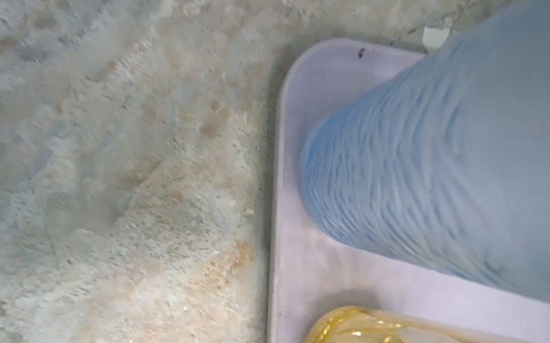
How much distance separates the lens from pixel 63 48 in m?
0.165

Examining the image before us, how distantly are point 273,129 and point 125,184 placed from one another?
75 millimetres

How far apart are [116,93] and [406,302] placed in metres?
0.179

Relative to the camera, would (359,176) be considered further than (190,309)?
No

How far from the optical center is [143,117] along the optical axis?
0.174 meters

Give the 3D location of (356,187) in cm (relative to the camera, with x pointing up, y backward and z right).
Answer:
(-0.6, -14.3, 2.8)

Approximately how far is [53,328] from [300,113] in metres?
0.142

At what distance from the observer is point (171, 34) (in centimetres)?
18.2

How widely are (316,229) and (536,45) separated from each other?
0.428 ft

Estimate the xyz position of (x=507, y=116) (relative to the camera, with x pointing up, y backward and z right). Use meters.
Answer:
(0.010, -0.085, 0.047)

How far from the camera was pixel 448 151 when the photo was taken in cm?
9.9

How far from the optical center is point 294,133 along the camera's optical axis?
0.623 ft

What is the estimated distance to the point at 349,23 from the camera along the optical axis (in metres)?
0.218

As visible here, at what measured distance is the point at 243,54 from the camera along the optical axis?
0.194 m

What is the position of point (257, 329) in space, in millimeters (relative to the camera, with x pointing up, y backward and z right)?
(-73, -184, -9)

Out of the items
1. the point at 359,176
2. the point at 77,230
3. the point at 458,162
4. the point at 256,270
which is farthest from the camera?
the point at 256,270

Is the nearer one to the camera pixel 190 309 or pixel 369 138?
pixel 369 138

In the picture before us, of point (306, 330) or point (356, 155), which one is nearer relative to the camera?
point (356, 155)

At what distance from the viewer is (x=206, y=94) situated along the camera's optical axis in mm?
186

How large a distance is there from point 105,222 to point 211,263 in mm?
51

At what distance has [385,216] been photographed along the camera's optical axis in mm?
131

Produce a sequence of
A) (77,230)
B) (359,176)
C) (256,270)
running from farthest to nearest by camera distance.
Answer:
(256,270) → (77,230) → (359,176)
